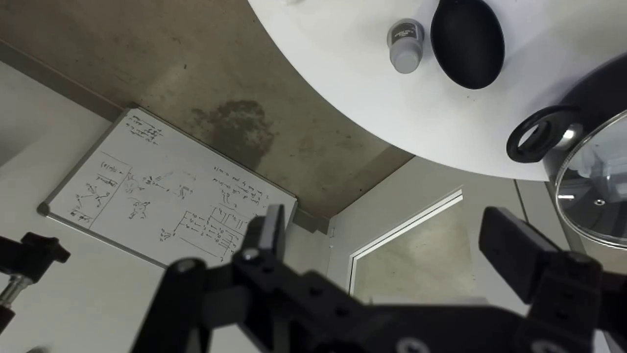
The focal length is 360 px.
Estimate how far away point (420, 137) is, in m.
0.562
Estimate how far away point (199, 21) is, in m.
1.370
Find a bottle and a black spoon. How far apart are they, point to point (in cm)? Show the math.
Bottle: at (405, 33), depth ≈ 41.4 cm
Black spoon: at (467, 33), depth ≈ 41.5 cm
Offset across the image ≈ 7.1 cm
Depth offset = 41.5 - 41.4 = 0.1 cm
Straight-line distance = √(offset across the image² + depth offset²) = √(7.1² + 0.1²) = 7.1 cm
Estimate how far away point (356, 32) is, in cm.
46.2
